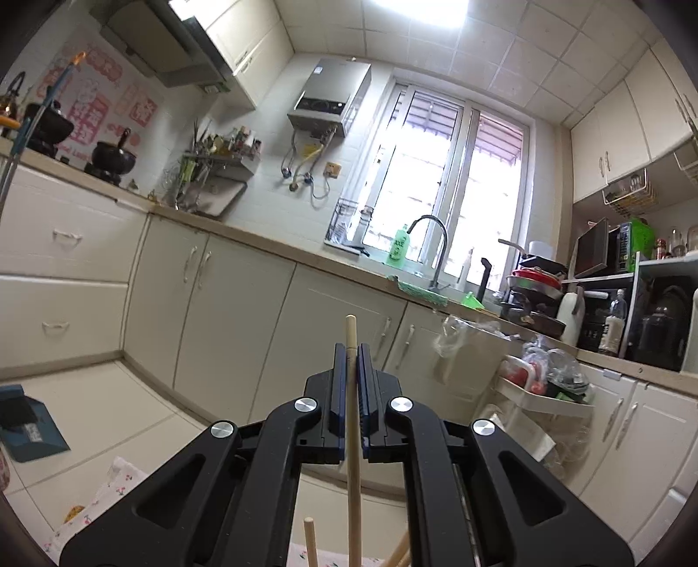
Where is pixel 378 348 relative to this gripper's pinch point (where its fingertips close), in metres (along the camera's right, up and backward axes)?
(0.098, -0.167, -0.690)

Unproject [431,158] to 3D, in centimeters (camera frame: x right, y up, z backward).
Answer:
(54.5, 81.5, -154.9)

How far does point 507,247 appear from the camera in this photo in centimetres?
143.4

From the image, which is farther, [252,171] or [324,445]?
[252,171]

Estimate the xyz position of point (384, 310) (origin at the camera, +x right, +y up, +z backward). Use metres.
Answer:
(0.117, -0.083, -0.826)

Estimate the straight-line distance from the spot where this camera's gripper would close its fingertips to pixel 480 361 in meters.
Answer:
0.673

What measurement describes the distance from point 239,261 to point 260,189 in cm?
76.3

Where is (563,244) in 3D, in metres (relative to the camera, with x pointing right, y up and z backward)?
(1.292, 0.236, -1.211)

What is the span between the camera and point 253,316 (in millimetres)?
872

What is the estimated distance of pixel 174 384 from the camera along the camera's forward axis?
35.69 inches

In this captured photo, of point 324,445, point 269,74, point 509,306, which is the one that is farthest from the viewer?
point 269,74

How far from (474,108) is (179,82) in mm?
1977

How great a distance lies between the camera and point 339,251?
1420mm

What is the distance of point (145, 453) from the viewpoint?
0.560 m

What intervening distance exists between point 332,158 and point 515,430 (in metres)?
1.539

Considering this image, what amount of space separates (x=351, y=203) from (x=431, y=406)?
3.667 feet

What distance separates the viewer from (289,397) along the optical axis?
0.849 meters

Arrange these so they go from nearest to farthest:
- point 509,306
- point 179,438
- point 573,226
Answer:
point 179,438 < point 509,306 < point 573,226

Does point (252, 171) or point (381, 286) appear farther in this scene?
point (252, 171)

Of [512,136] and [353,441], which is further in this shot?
[512,136]

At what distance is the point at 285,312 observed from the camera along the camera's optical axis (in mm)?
861

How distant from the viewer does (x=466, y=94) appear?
1.457 m

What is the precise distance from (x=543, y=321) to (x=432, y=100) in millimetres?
1676

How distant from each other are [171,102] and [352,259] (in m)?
1.568

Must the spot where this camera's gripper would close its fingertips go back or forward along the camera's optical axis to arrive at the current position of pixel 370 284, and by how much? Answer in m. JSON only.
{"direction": "forward", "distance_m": 0.705}

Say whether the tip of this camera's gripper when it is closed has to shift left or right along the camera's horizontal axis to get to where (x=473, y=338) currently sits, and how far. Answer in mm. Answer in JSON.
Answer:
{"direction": "right", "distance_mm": 342}

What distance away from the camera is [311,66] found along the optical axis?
1493 millimetres
